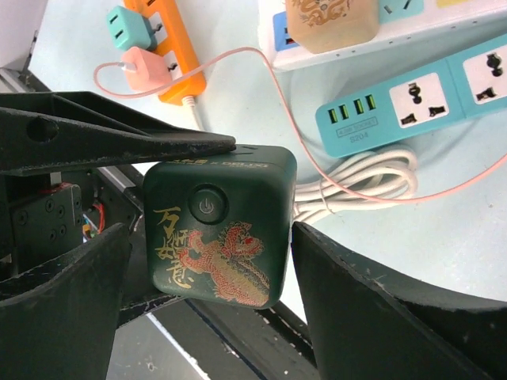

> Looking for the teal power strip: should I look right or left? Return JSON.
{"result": "right"}
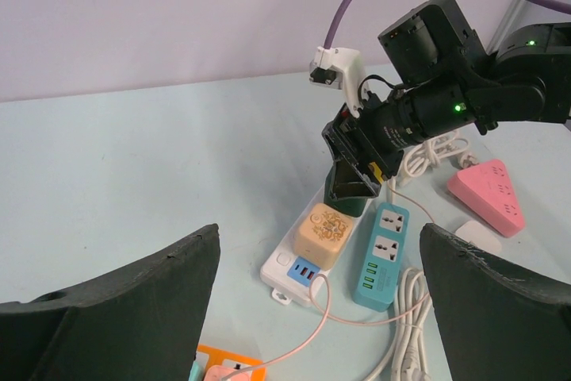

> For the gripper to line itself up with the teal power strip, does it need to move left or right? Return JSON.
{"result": "right"}
